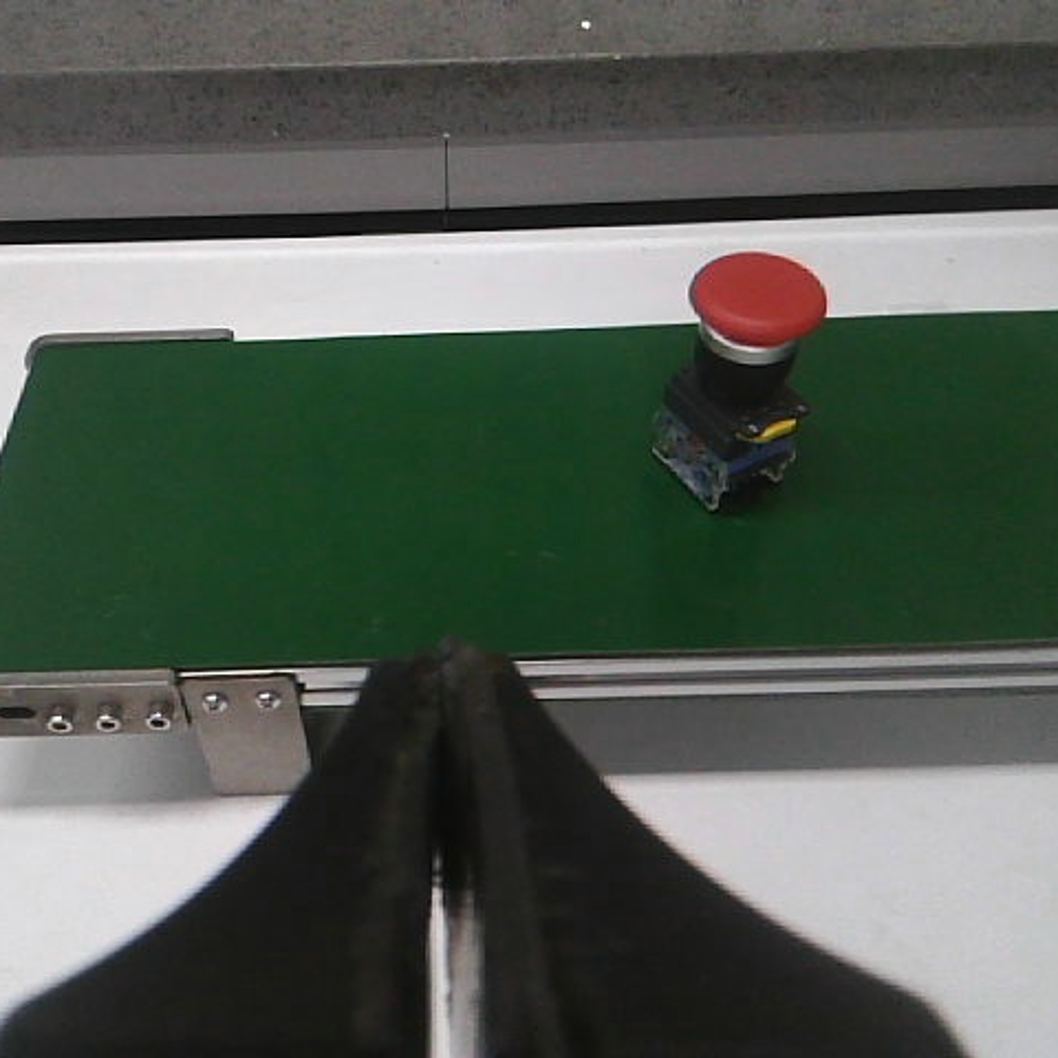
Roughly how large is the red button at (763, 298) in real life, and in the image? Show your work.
Physical size ~ 3.6 cm
Endpoints: (691, 298), (825, 298)
Size in pixels = 825 - 691 = 134 px
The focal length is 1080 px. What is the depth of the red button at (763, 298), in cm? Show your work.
Distance = focal length * physical size / size in pixels = 1080 * 3.6 / 134 = 29.0 cm
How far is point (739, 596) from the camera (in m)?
0.323
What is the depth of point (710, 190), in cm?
56.9
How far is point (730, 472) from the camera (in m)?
0.330
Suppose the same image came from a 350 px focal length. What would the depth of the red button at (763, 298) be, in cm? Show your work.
Distance = focal length * physical size / size in pixels = 350 * 3.6 / 134 = 9.4 cm
